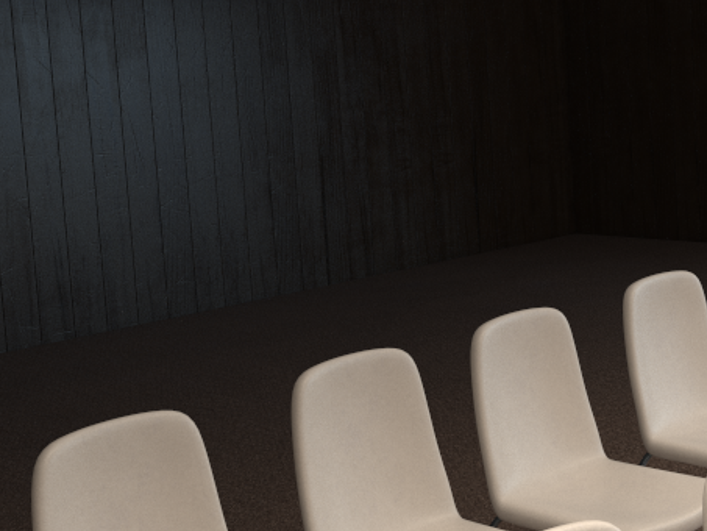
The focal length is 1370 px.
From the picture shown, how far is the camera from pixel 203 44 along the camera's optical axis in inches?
350

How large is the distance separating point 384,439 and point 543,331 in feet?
1.93

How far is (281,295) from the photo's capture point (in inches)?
370

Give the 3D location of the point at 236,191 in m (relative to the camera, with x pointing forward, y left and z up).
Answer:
(9.14, 0.76, 0.49)

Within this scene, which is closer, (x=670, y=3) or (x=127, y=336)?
(x=127, y=336)

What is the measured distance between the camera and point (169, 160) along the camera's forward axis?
8.80m

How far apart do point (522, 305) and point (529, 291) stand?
472mm

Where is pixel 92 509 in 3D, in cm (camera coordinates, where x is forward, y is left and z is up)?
(276, 50, -47)

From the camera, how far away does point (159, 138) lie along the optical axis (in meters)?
8.75

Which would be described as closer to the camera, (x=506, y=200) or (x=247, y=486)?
(x=247, y=486)

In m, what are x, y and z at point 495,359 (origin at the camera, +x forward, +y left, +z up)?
(3.48, -0.36, -0.24)

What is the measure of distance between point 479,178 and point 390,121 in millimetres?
1021

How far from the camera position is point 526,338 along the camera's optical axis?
3.57 meters

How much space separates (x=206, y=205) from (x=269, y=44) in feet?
3.83

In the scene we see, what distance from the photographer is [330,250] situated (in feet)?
31.8

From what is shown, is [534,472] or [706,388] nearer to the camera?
[534,472]

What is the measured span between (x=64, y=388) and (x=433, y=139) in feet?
13.1

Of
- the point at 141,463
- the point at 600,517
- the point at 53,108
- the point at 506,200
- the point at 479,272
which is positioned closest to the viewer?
the point at 141,463

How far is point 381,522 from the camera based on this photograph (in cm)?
322

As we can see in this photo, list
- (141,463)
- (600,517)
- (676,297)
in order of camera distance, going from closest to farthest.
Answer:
(141,463) < (600,517) < (676,297)

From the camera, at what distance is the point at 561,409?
11.9 feet

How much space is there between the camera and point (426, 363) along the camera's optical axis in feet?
23.1

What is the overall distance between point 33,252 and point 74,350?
648 mm
